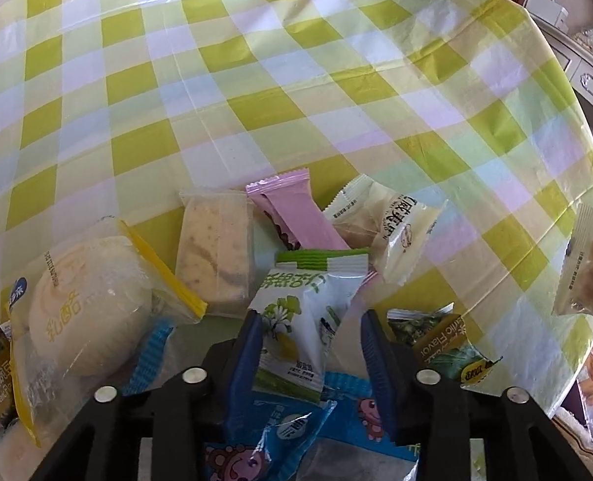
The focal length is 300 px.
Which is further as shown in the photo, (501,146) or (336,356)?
(501,146)

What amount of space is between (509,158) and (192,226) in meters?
0.307

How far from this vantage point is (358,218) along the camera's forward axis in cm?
16.5

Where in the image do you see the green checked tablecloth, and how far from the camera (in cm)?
(261, 64), 28.7 cm

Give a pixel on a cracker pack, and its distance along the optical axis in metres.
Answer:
(218,251), 0.151 metres

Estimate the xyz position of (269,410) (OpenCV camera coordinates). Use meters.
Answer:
(-0.010, 0.059, 0.094)

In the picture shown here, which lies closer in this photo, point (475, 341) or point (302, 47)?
point (475, 341)

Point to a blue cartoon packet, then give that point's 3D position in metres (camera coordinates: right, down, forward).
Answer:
(289, 469), at (-0.004, 0.079, 0.083)

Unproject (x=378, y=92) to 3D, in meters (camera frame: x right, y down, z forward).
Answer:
(0.083, -0.152, 0.278)

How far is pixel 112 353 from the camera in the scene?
0.103 metres

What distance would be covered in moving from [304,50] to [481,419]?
36.1cm

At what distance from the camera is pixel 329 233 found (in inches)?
5.97

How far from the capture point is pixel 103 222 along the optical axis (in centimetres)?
13.3

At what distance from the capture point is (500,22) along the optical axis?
229 millimetres

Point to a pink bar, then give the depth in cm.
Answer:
(296, 216), 15.9 cm

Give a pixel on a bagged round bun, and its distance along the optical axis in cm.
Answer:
(84, 310), 9.8 cm

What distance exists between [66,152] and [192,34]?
20.6 cm

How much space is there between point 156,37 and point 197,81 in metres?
0.110

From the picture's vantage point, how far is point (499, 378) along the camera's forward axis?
13.7cm

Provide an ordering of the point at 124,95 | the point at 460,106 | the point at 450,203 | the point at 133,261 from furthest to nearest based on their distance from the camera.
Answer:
the point at 460,106 → the point at 124,95 → the point at 450,203 → the point at 133,261

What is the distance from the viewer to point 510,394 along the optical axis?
0.195 feet

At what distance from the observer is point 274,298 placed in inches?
4.78
